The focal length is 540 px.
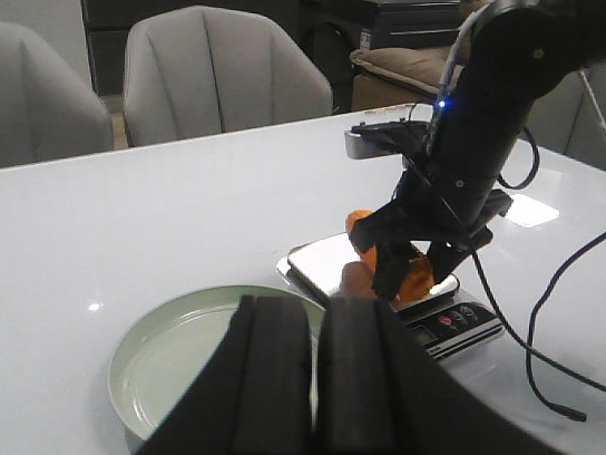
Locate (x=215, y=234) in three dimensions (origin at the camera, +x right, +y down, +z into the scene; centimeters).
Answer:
(-10.9, 0.9, 68.4)

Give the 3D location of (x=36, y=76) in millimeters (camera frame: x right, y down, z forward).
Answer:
(-503, -285, 1042)

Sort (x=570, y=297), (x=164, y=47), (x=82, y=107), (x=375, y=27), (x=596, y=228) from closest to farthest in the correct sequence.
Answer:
(x=570, y=297) < (x=596, y=228) < (x=82, y=107) < (x=164, y=47) < (x=375, y=27)

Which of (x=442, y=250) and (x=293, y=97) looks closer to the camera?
(x=442, y=250)

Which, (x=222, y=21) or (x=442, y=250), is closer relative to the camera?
(x=442, y=250)

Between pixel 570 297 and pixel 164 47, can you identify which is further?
pixel 164 47

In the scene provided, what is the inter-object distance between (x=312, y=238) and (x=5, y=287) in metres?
0.339

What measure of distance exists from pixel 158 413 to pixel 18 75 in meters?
0.863

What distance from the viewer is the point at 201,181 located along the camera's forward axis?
81.8cm

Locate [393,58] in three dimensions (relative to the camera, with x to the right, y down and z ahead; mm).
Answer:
(333, -619, 1980)

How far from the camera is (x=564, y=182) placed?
2.831ft

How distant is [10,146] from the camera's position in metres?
1.068

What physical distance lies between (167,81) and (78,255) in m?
0.666

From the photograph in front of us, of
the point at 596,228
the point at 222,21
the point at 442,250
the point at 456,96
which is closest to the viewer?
the point at 456,96

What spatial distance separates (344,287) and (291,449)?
453 millimetres

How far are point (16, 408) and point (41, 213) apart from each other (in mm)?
342

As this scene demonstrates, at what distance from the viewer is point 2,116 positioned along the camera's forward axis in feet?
3.439

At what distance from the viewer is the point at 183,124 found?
124.3cm

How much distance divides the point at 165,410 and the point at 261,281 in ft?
0.656

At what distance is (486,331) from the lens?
1.639 feet

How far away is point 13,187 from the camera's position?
0.779m

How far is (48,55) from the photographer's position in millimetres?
1060

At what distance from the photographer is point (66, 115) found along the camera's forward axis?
1.048 m
